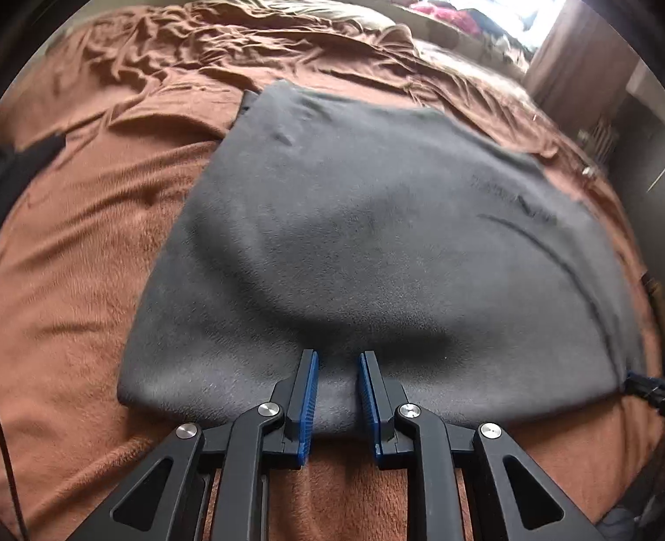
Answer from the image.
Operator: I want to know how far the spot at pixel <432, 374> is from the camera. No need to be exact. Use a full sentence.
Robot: From where the picture was taken, the spot at pixel <432, 374> is about 11 cm away.
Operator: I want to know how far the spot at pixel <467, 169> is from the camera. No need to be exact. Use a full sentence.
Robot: From where the picture was taken, the spot at pixel <467, 169> is about 22 cm away.
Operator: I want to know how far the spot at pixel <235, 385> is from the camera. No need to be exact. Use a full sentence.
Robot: From where the picture was taken, the spot at pixel <235, 385> is about 9 cm away.
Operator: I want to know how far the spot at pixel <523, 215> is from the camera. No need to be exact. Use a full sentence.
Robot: From where the picture was taken, the spot at pixel <523, 215> is about 22 cm away.
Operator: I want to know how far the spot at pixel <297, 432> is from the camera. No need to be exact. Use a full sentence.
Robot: From where the picture was taken, the spot at pixel <297, 432> is about 7 cm away.
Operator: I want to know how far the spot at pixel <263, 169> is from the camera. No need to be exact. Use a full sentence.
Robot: From where the picture was taken, the spot at pixel <263, 169> is about 15 cm away.
